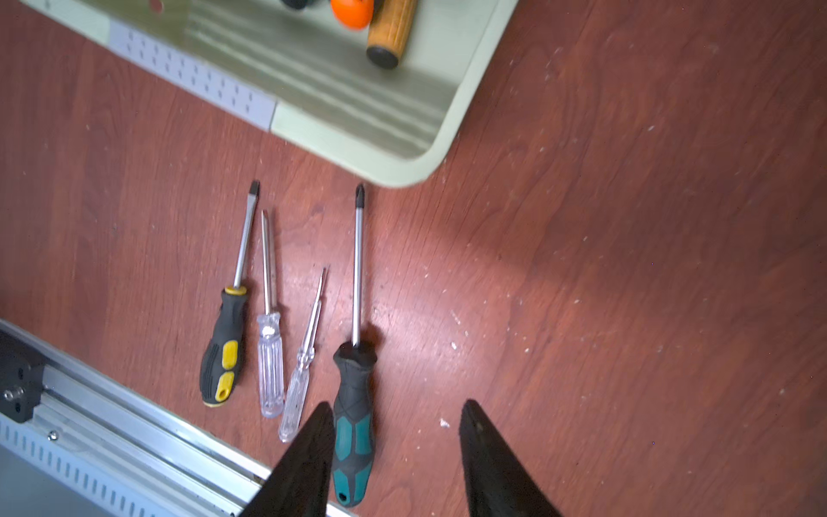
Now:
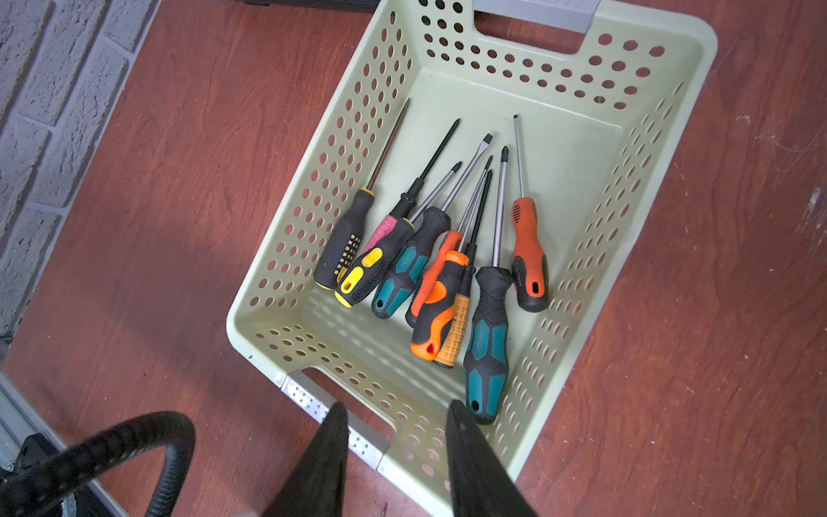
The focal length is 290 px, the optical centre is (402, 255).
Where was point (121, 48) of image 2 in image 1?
out of view
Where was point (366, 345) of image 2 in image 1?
[269, 74]
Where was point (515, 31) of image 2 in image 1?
out of view
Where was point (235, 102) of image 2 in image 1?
out of view
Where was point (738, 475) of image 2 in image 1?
[734, 153]
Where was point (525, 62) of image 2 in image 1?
out of view
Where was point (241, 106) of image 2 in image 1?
out of view
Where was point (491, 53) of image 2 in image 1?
out of view
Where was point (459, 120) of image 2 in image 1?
out of view
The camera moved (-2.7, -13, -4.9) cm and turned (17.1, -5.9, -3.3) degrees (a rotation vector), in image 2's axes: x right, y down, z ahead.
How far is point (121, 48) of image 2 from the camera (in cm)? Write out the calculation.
Match in image 1: out of view, so can't triangulate
Depth ≈ 47.6 cm
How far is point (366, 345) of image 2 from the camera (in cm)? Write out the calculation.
Match in image 1: (269, 74)
Lens distortion: small, but non-square pixels can throw off triangulation
Depth ≈ 26.9 cm
